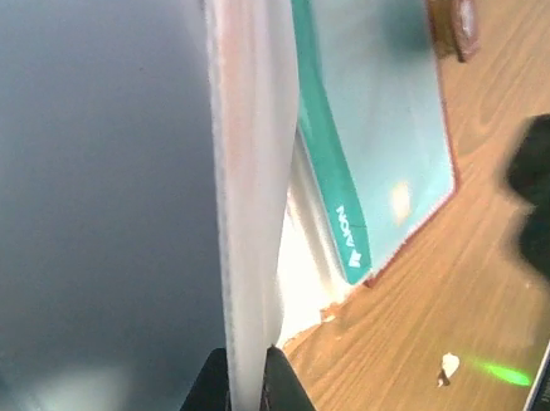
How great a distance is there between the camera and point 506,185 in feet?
0.314

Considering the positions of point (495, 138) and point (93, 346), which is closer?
point (93, 346)

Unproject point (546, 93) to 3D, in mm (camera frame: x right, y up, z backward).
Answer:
(145, 60, -271)

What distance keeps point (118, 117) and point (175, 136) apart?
12 mm

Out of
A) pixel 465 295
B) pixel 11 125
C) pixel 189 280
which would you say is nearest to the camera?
pixel 11 125

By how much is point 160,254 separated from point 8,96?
0.038 metres

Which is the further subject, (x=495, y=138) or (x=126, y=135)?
(x=495, y=138)

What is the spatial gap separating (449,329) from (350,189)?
0.104 m

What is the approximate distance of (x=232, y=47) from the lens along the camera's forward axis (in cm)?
9.7

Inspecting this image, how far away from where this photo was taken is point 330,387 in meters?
0.144

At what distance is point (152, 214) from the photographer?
89mm

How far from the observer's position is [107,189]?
0.269 feet

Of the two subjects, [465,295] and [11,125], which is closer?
[11,125]

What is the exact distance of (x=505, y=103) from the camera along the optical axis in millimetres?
226

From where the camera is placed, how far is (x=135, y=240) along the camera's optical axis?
0.286 feet

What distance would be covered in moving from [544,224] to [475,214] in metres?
0.145

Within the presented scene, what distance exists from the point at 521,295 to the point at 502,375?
0.144 feet

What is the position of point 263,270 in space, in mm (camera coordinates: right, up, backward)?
(-3, -15, -111)

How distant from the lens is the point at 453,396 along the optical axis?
0.714 feet

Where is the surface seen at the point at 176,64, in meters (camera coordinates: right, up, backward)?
(-0.018, 0.026, -0.089)

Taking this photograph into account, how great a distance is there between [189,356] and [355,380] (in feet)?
0.243

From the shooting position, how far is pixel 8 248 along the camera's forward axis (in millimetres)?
72

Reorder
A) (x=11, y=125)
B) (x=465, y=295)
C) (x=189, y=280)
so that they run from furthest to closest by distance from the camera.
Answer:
1. (x=465, y=295)
2. (x=189, y=280)
3. (x=11, y=125)
